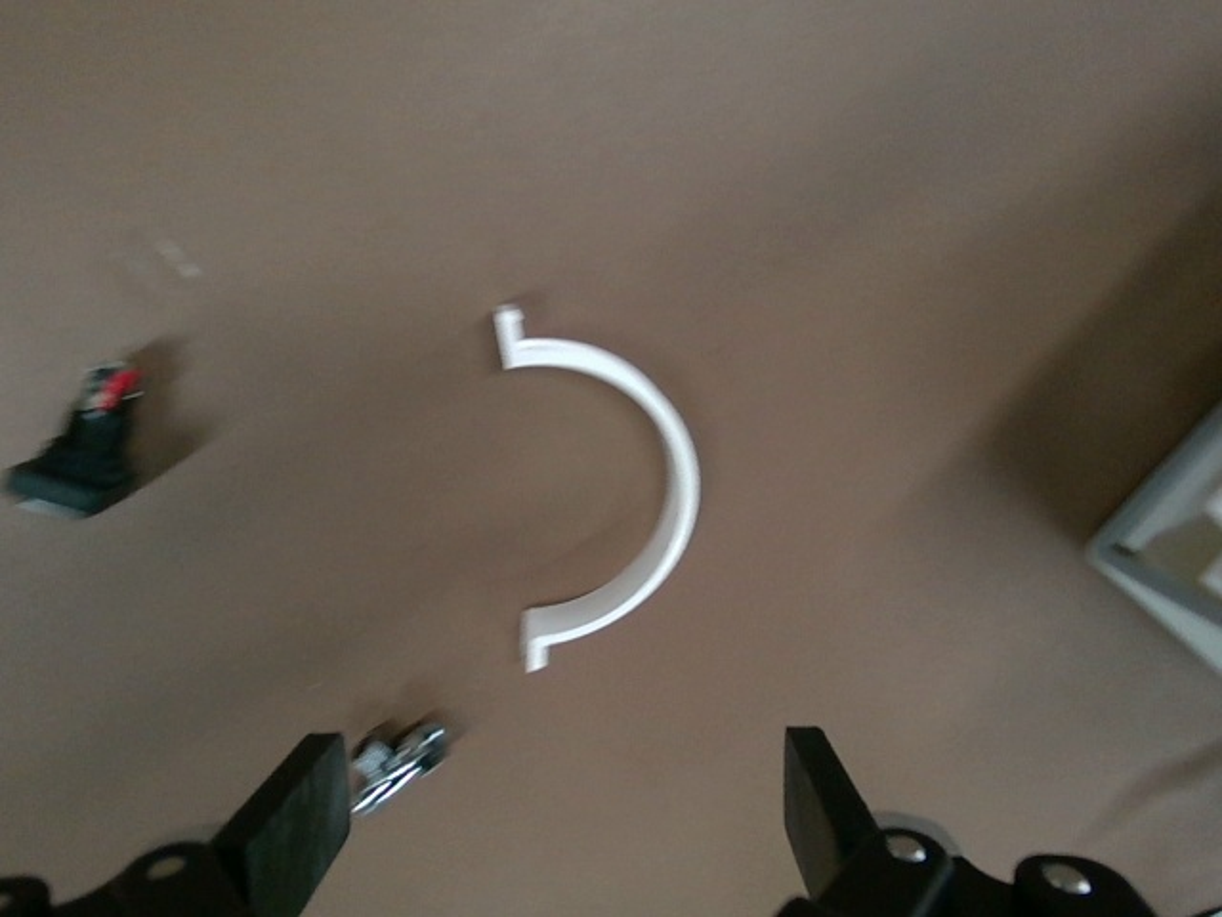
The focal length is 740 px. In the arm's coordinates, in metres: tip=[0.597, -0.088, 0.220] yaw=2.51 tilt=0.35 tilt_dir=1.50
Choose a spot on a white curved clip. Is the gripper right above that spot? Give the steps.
White curved clip: at (548, 625)
Going straight down, the gripper lands at: (508, 427)
Offset right in the image ≈ 0.013 m
Offset up in the image ≈ -0.109 m
Image right, in the arm's axes = (cos(yaw), sin(yaw)) = (cos(2.51), sin(2.51)) = (-0.807, 0.590)
Image up, in the arm's axes = (-sin(yaw), cos(yaw)) = (-0.590, -0.807)
Move = offset right · image right + offset up · image up = 0.013 · (-0.807, 0.590) + (-0.109) · (-0.590, -0.807) = (0.054, 0.096) m
New position = tip + move = (0.597, -0.088) + (0.054, 0.096) = (0.651, 0.008) m
Length of the move = √(0.054² + 0.096²) = 0.110 m
Lined up (within 0.02 m)? 0.110 ≥ 0.02, so no
